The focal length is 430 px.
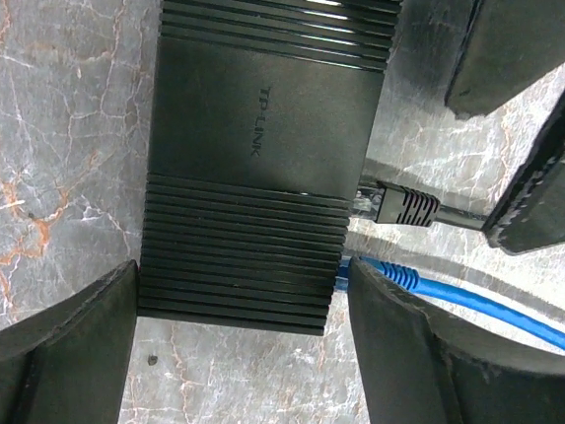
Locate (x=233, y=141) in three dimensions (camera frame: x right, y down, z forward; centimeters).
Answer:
(-1.5, -2.1, 12.5)

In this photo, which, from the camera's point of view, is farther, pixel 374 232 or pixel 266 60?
pixel 374 232

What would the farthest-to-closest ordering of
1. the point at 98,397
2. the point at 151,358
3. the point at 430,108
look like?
the point at 151,358
the point at 430,108
the point at 98,397

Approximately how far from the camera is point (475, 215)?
16.9 centimetres

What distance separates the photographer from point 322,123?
4.99 inches

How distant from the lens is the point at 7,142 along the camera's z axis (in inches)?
5.63

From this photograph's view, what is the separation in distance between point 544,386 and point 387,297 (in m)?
0.057

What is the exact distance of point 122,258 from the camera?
0.162 m

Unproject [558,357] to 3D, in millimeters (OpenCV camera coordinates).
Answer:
(46, 25, 75)

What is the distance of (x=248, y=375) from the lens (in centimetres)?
18.6

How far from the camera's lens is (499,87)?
13.5cm

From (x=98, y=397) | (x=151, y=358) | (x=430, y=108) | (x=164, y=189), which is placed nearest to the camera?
(x=98, y=397)

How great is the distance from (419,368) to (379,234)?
0.085 m

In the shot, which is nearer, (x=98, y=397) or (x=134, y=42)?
(x=98, y=397)

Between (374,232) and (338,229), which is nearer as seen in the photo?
(338,229)

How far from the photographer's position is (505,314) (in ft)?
0.549

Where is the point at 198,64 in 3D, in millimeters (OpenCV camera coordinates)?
(-23, -41, 118)

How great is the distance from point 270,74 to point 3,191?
107 millimetres

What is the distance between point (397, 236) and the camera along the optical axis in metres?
0.171

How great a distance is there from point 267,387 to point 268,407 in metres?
0.012

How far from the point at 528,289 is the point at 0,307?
21.8 centimetres

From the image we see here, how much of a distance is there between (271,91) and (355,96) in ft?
0.079

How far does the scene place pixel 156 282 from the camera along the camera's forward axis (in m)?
0.136
